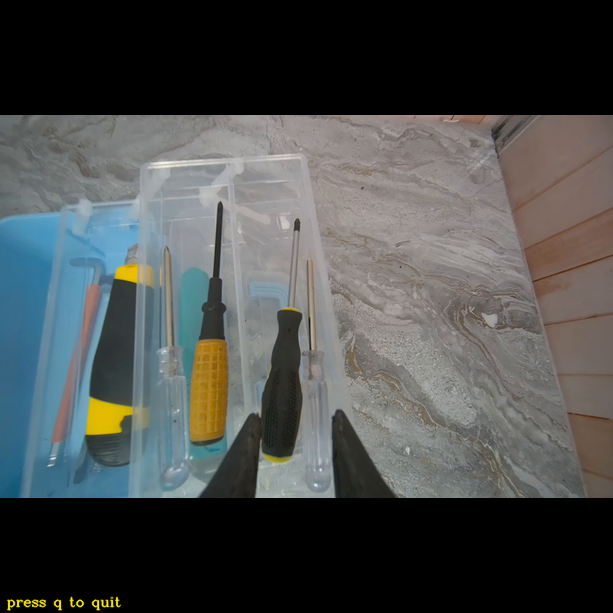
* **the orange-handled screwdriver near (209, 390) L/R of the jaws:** left
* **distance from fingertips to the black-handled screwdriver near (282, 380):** 0.035m
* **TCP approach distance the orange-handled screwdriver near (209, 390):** 0.029m
